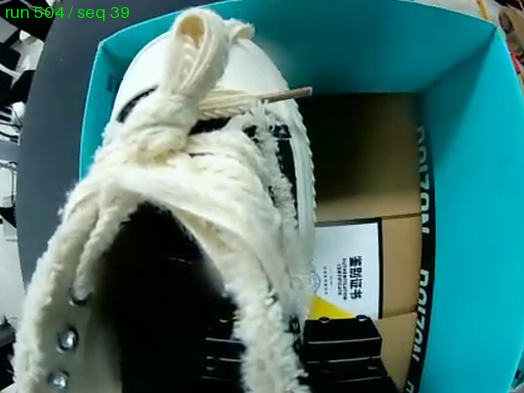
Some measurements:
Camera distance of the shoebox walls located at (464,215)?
17.7cm.
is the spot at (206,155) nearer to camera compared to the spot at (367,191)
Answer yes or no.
Yes.
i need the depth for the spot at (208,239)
6.3cm.
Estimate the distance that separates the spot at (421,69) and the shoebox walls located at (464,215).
13.8cm.
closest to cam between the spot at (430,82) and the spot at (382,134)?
The spot at (430,82).
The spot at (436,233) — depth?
21.6cm.
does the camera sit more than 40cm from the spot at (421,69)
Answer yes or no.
No.
